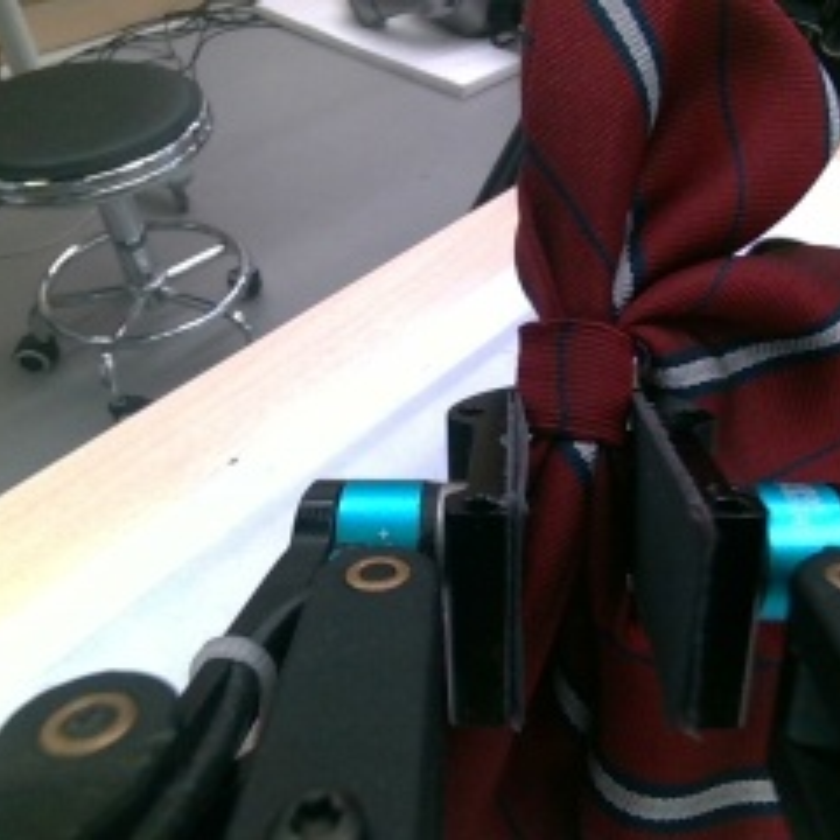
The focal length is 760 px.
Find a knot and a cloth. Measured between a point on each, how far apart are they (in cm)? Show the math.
Knot: pixel (575, 376), depth ≈ 9.7 cm
Cloth: pixel (684, 113), depth ≈ 9.7 cm
Gap in the image plane ≈ 3.7 cm
Depth gap = 9.7 − 9.7 = 0.0 cm
Distance = √(gap in the image plane² + depth gap²) = √(3.7² + 0.0²) = 3.7 cm
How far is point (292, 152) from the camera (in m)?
1.740
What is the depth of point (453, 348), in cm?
33.9
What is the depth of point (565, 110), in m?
0.092
